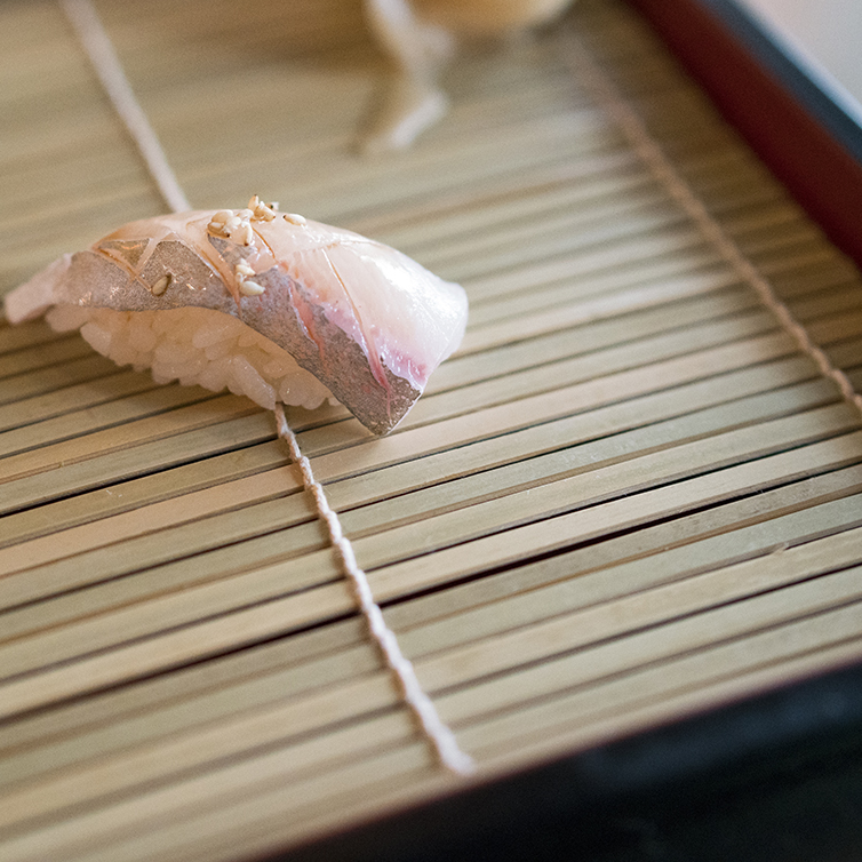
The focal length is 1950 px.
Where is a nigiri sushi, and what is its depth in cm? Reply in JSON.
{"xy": [256, 309], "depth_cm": 27.7}
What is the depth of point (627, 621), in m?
0.258
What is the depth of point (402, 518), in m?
0.272
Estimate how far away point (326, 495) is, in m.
0.274
